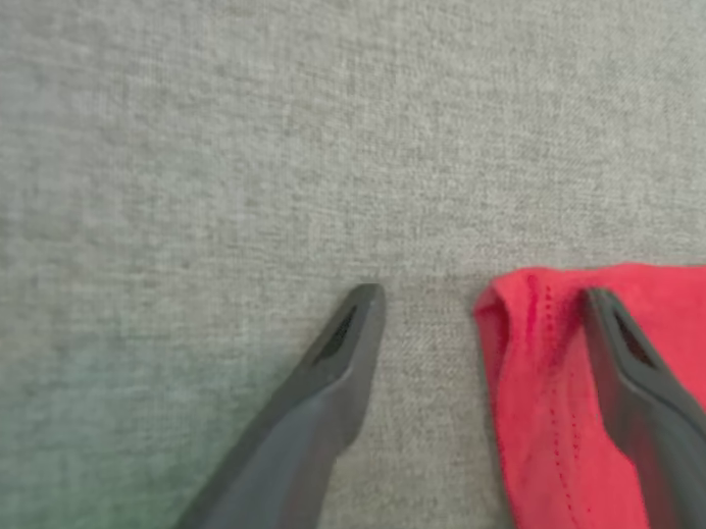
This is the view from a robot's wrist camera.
<question>What is the distance between the camera and the surface at 403,481? Measure in inches.</question>
<answer>3.4 in</answer>
<question>What's the length of the vector from the surface at 654,46 to the surface at 403,481? Measure in inches.</question>
<answer>5.3 in</answer>
<question>Tell me how far into the scene the surface at 220,299 sits, measured from the camera. Measure in inches.</question>
<answer>3.3 in</answer>
<question>depth of the surface at 654,46
Measure in inches.</question>
<answer>5.0 in</answer>
<question>I want to know how far the surface at 244,153 is from the camera. Measure in inches.</question>
<answer>3.5 in</answer>
<question>How far is the surface at 537,75 from me, looking through this camera? Measure in inches.</question>
<answer>4.4 in</answer>
<question>how far away is the surface at 411,291 from the camera in this shot
Measure in inches.</question>
<answer>3.7 in</answer>
